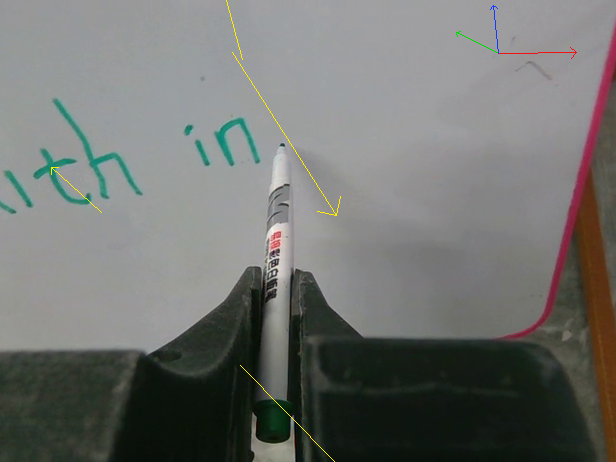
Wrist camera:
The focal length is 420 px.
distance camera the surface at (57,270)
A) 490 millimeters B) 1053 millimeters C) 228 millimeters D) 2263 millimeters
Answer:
C
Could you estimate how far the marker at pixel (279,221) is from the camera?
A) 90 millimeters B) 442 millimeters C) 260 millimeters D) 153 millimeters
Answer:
D
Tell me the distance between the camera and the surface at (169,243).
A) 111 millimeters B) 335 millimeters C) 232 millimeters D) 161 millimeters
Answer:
C
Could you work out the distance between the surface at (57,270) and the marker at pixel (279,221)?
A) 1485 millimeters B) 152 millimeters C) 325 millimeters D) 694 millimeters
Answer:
B
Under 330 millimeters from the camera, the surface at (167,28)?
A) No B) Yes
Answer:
B
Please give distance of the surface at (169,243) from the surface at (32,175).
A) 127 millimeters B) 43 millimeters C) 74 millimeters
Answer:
C
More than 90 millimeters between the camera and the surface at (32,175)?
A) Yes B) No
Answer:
A
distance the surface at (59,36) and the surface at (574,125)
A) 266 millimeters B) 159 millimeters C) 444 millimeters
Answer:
A
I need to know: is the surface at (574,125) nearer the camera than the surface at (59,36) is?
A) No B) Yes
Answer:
A
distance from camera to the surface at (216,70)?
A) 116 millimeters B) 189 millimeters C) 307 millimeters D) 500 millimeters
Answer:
B
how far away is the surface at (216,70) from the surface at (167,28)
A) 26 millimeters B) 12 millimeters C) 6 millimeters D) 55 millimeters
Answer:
A
